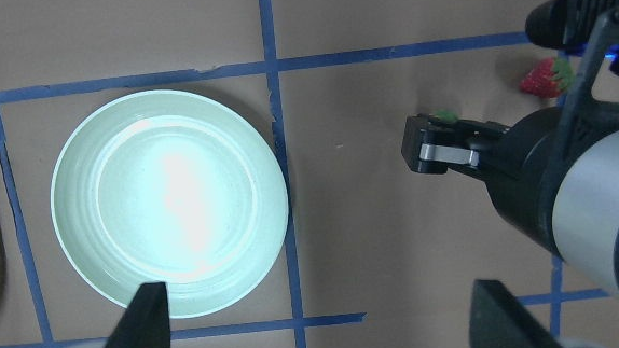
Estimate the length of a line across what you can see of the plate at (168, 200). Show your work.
Real size ≈ 19.7 cm
Edge pixels: (53, 173), (284, 232)
Size in the image = √((284 - 53)² + (232 - 173)²) = 238 px
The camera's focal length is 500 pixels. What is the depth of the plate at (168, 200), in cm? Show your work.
Distance = focal length · real size / size in the image = 500 · 19.7 / 238 = 41.4 cm
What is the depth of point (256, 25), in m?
0.408
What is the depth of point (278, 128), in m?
0.427
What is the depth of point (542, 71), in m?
0.392
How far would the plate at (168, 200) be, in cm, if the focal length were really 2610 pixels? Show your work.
Distance = focal length · real size / size in the image = 2610 · 19.7 / 238 = 216.0 cm
